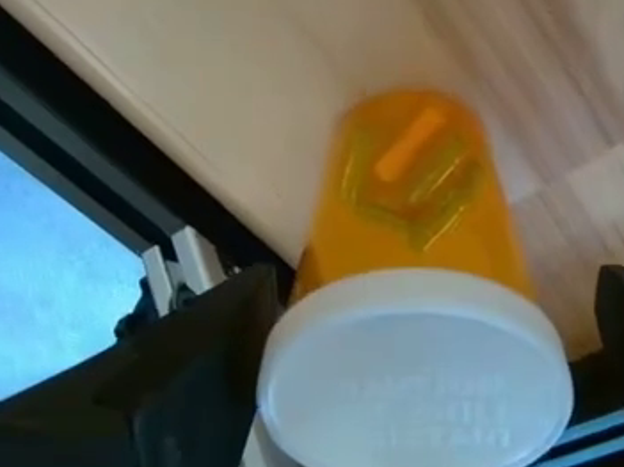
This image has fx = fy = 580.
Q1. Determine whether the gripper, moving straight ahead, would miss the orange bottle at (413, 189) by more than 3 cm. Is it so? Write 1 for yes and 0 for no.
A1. 0

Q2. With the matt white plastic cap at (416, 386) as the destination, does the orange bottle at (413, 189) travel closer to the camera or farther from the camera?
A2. closer

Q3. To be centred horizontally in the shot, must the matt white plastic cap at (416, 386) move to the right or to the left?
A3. left

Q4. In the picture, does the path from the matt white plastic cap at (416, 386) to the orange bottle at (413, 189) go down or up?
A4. up

